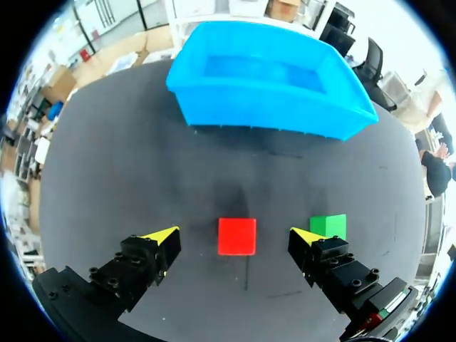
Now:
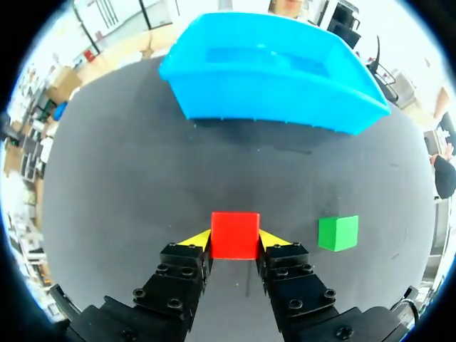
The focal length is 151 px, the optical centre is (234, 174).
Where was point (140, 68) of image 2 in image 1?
[141, 73]
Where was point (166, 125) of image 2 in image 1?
[168, 131]
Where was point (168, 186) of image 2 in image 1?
[171, 188]
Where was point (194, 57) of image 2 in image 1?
[195, 66]
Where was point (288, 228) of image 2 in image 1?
[282, 226]
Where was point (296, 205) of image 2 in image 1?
[288, 205]
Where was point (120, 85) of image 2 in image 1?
[121, 89]
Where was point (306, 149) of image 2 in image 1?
[297, 155]
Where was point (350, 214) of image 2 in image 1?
[338, 213]
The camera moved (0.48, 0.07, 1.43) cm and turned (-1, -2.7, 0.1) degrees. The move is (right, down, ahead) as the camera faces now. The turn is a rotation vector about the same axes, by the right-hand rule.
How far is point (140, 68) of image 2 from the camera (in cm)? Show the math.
Same point in image 1: (141, 73)
Lens distortion: too large to triangulate
Depth by eye ≈ 17.6 cm
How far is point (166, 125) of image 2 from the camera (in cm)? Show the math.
Same point in image 1: (168, 131)
Lens distortion: too large to triangulate
Depth by eye ≈ 14.6 cm
